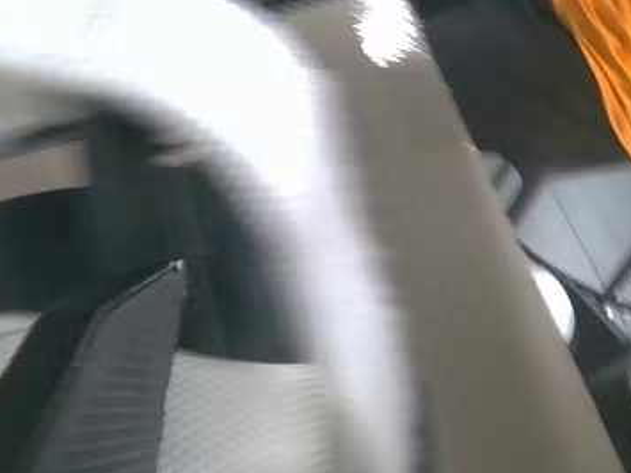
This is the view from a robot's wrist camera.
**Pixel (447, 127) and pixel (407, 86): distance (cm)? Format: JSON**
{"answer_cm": 2.3}

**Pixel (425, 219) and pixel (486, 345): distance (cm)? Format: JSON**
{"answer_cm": 4.5}

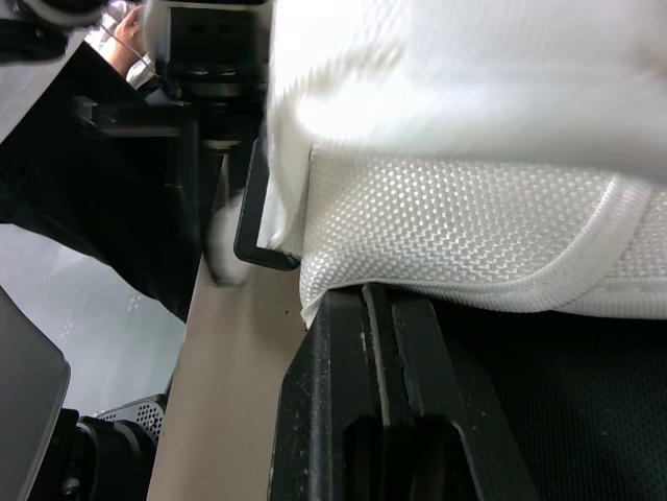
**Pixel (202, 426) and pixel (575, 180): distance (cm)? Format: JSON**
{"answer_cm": 15.3}

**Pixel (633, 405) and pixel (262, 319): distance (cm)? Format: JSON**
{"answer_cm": 13.0}

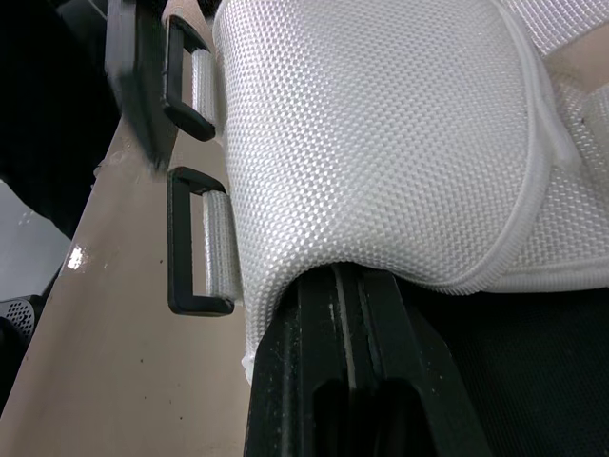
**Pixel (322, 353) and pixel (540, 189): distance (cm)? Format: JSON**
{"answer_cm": 6.8}

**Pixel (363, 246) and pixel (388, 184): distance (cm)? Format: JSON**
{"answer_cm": 1.3}

